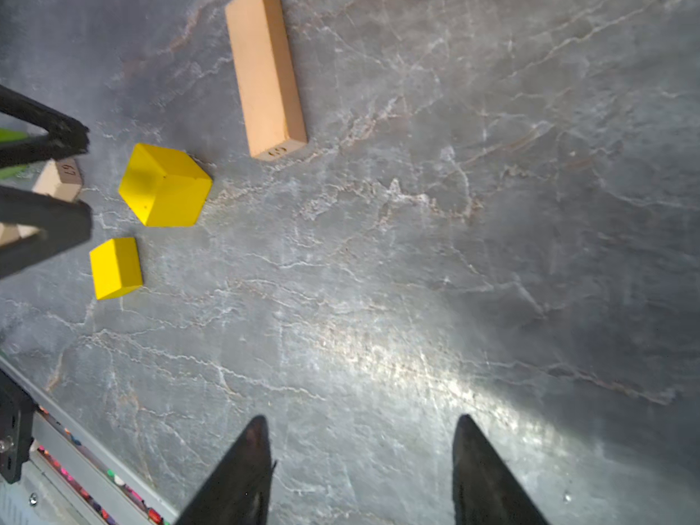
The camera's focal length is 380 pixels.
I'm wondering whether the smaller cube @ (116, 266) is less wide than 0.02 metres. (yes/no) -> no
